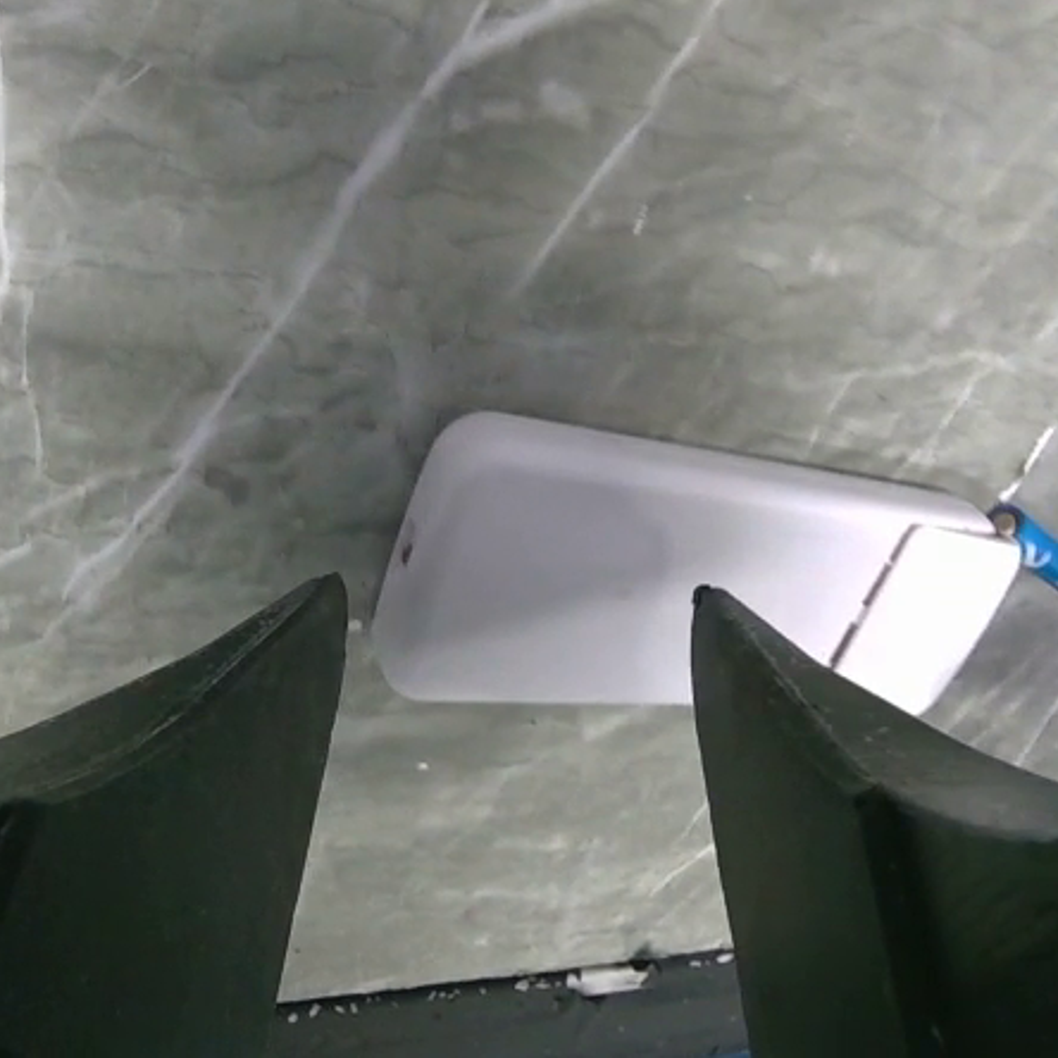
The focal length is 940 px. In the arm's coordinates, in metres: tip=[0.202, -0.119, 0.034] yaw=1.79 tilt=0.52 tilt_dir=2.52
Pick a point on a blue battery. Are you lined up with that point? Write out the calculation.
Blue battery: at (1052, 558)
Going straight down, the gripper lands at: (497, 570)
Error right in the picture ≈ 0.146 m
Error up in the picture ≈ -0.040 m
Picture right, in the arm's axes = (cos(yaw), sin(yaw)) = (cos(1.79), sin(1.79)) = (-0.217, 0.976)
Picture up, in the arm's axes = (-sin(yaw), cos(yaw)) = (-0.976, -0.217)
Move = error right × picture right + error up × picture up = 0.146 × (-0.217, 0.976) + (-0.040) × (-0.976, -0.217) = (0.007, 0.151) m
New position = tip + move = (0.202, -0.119) + (0.007, 0.151) = (0.209, 0.032) m
Distance to move = √(0.007² + 0.151²) = 0.151 m
Lined up (within 0.02 m)? 0.151 ≥ 0.02, so no
